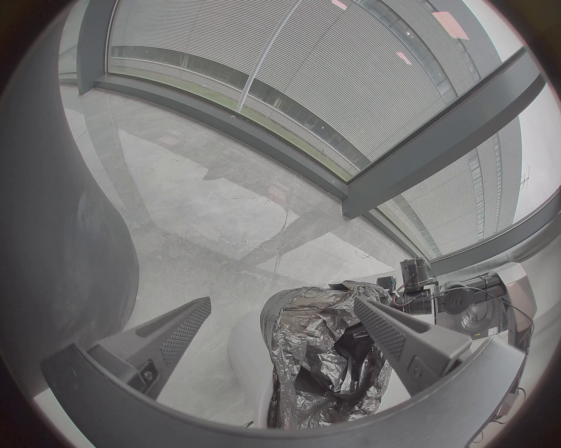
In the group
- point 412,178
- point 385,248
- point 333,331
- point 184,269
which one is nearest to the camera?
point 333,331

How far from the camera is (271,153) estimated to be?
0.55 metres

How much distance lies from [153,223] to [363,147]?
0.78 metres

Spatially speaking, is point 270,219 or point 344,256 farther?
point 344,256

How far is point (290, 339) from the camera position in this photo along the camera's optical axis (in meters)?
0.11

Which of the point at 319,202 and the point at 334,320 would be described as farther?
the point at 319,202

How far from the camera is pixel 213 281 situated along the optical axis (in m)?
0.31

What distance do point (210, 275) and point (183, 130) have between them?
1.527 feet

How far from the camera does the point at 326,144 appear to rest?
60.1 cm

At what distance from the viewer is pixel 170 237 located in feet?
0.96

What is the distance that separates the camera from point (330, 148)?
0.61 m

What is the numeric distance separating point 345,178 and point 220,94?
2.102ft

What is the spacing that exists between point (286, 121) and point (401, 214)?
0.84 metres

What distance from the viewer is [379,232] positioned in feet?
2.57

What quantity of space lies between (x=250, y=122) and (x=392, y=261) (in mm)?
1022

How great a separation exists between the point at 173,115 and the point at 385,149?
83.5 cm

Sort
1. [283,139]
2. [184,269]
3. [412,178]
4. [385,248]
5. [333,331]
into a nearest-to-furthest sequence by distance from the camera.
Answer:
[333,331] → [184,269] → [412,178] → [283,139] → [385,248]

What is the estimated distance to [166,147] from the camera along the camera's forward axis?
354mm

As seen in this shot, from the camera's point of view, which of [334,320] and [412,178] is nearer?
[334,320]

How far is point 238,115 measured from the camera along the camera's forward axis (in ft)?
1.63

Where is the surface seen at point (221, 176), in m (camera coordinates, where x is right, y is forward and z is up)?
(-0.173, 0.416, 0.140)

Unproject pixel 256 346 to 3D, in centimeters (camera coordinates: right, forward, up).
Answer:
(-5.6, 28.9, -28.2)

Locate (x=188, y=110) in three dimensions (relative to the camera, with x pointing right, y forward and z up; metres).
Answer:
(-0.332, 0.414, 0.411)
